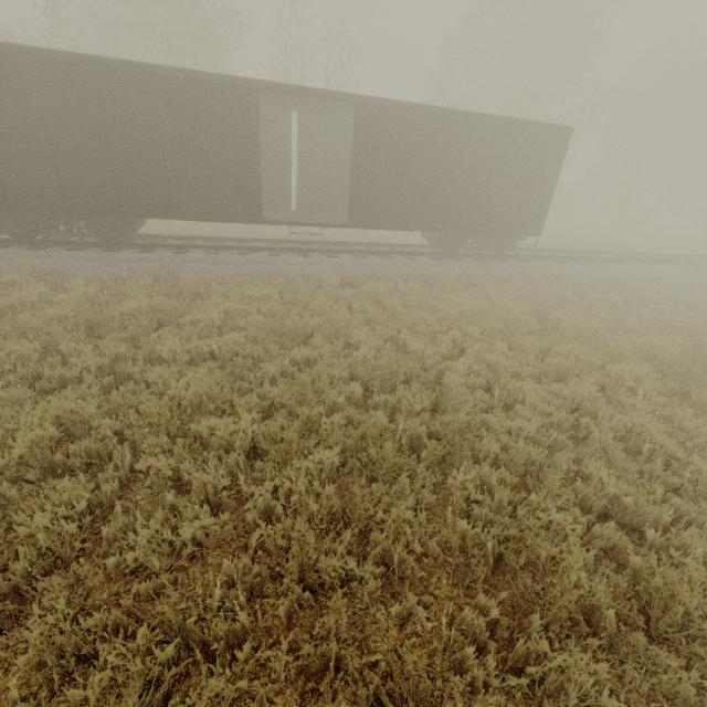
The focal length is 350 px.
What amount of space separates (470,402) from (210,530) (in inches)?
161

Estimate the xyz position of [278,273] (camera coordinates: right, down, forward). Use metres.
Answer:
(-2.37, -2.55, 11.25)

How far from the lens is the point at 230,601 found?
9.72 feet

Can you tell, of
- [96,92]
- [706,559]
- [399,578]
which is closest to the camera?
[399,578]

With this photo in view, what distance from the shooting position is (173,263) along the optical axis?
11.0 metres

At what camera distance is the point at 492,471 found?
172 inches

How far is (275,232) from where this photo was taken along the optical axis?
17.1 metres

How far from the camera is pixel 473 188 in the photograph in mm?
12445

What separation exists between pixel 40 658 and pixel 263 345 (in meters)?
4.69

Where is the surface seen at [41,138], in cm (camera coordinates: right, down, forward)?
(-797, -548, 902)

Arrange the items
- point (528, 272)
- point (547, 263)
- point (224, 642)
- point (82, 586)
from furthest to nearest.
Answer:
point (547, 263) → point (528, 272) → point (82, 586) → point (224, 642)

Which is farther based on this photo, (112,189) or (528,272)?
(528,272)

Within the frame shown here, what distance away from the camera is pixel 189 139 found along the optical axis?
32.1 ft

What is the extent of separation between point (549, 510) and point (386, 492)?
6.03 ft

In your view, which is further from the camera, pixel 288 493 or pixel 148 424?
pixel 148 424

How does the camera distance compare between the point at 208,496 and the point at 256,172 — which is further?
the point at 256,172

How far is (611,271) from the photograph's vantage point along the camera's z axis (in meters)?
15.6

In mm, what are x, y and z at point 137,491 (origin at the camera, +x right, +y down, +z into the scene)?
(-2549, 1623, 4172)

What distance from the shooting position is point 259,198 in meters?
10.9

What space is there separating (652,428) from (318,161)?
1347 cm

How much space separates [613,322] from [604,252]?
10.5 meters
